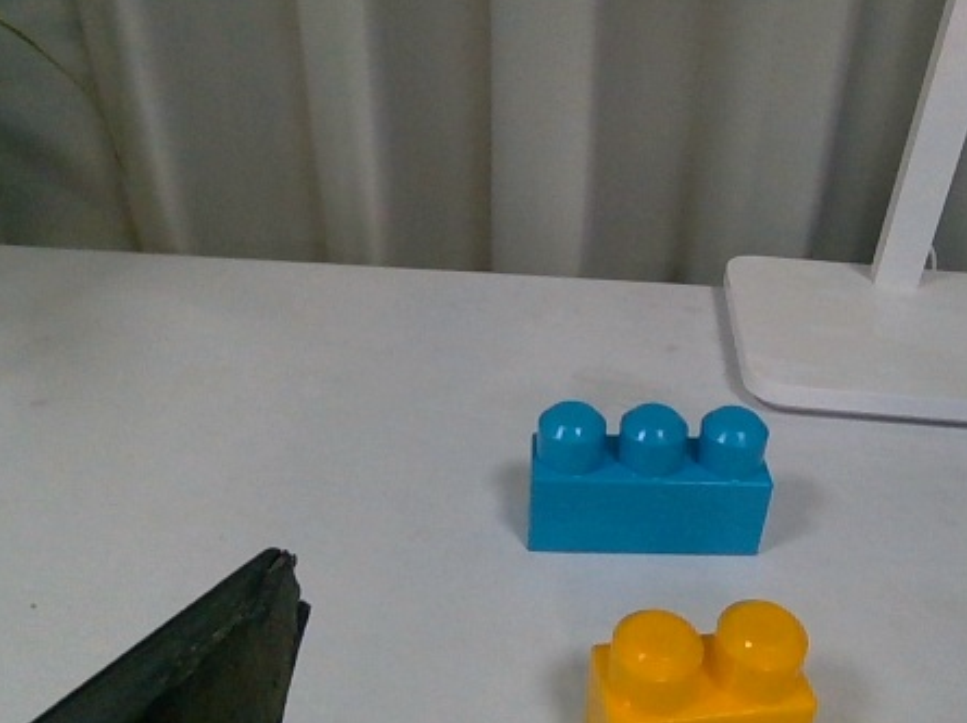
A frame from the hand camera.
(1) If this photo were turned upside down, which would then appear lower in it: the yellow block near (x=687, y=713) or the blue brick near (x=648, y=487)?
Solution: The blue brick
(2) Sliding a ruler held flat across the picture from its top edge downward, which of the blue brick near (x=648, y=487) or the yellow block near (x=687, y=713) does the ruler reach first?
Solution: The blue brick
(3) To retreat from the yellow block near (x=687, y=713), should a gripper at the image's centre head left or right in the picture?
Solution: Left
